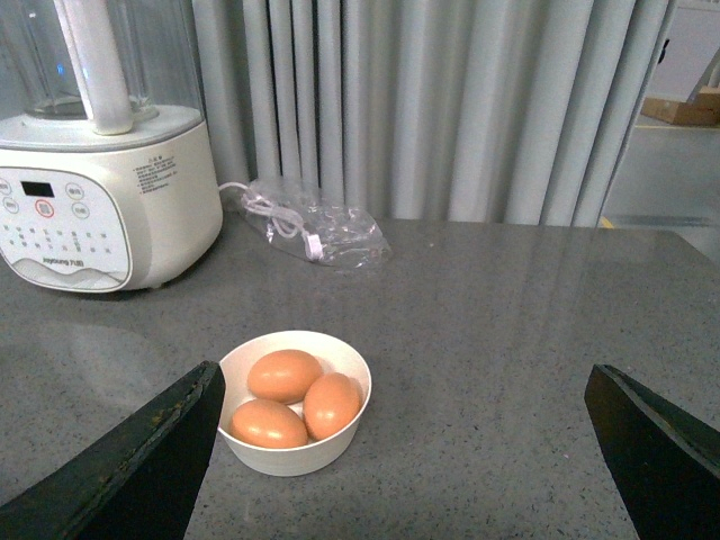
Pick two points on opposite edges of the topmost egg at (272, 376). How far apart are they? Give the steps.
Physical size ≈ 5.5 cm
Edge pixels: (248, 376), (318, 376)
Apparent size = 318 − 248 = 70 px
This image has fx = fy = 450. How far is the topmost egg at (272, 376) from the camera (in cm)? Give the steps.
Depth = focal length × physical size ÷ apparent size = 450 × 5.5 ÷ 70 = 35.4 cm
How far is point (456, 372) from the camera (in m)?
0.399
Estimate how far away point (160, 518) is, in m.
0.076
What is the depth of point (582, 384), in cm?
38.9
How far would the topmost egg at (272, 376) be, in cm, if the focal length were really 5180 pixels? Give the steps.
Depth = focal length × physical size ÷ apparent size = 5180 × 5.5 ÷ 70 = 407.0 cm
